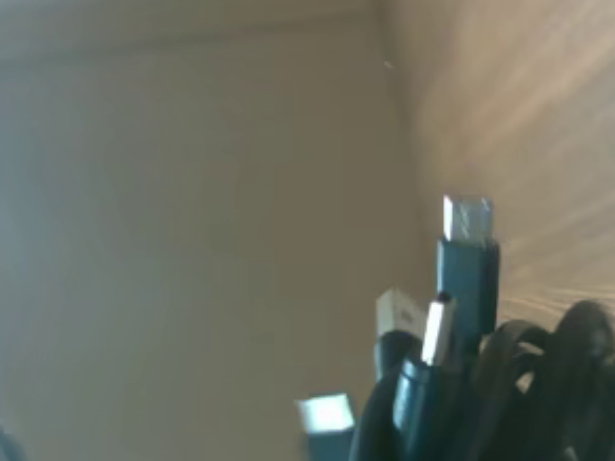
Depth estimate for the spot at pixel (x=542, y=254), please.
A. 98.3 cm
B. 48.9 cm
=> B. 48.9 cm
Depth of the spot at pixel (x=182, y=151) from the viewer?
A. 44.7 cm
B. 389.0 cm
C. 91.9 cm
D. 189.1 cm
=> C. 91.9 cm
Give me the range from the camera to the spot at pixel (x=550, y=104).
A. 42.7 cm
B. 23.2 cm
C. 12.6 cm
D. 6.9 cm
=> A. 42.7 cm
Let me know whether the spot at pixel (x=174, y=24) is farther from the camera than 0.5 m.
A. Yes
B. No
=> A. Yes
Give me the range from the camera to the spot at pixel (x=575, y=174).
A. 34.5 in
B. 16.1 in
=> B. 16.1 in
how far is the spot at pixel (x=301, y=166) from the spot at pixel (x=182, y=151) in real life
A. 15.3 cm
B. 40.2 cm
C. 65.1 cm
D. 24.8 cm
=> A. 15.3 cm
